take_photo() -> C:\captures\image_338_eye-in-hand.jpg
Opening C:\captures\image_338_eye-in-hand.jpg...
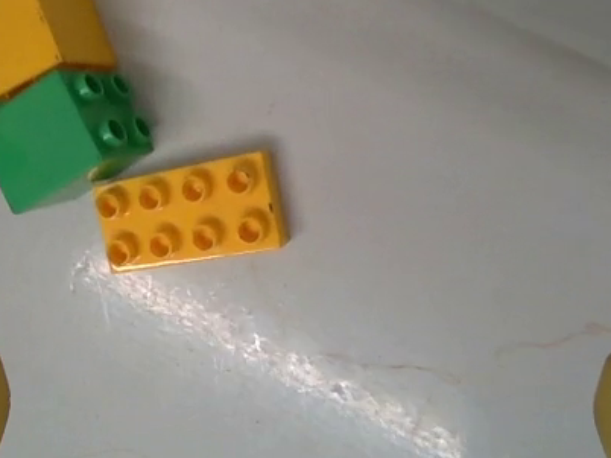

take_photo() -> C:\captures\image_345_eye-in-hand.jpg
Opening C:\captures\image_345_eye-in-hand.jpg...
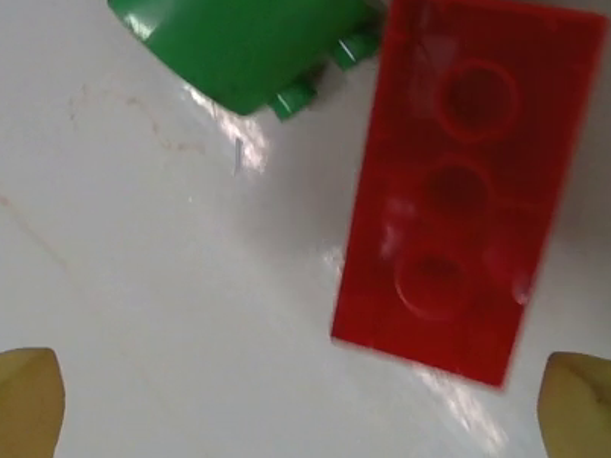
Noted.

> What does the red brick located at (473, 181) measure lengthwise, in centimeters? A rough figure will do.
6 cm
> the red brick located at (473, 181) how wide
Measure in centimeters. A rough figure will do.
3 cm
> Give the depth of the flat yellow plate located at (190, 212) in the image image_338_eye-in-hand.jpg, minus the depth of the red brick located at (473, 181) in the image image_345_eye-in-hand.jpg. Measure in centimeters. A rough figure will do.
10 cm
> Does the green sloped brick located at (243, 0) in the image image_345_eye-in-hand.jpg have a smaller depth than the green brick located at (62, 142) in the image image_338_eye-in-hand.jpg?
Yes
